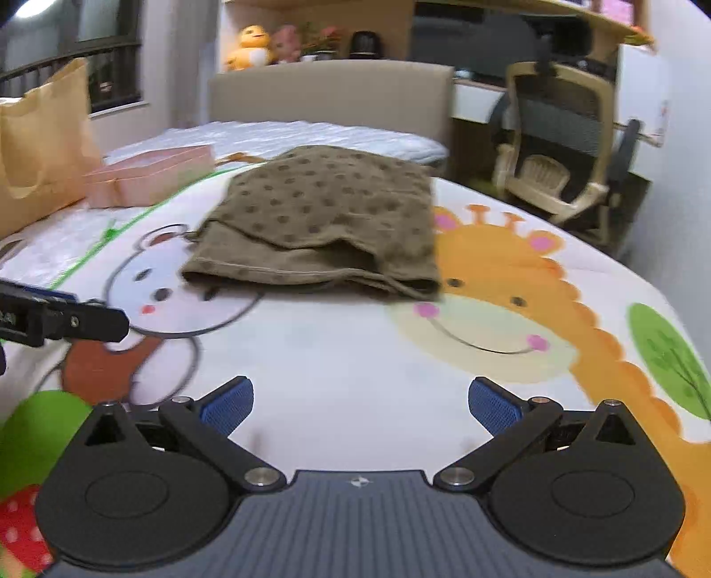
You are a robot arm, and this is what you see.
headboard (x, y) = (329,95)
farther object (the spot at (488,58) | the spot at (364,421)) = The spot at (488,58).
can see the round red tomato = N.
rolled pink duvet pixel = Not in frame.
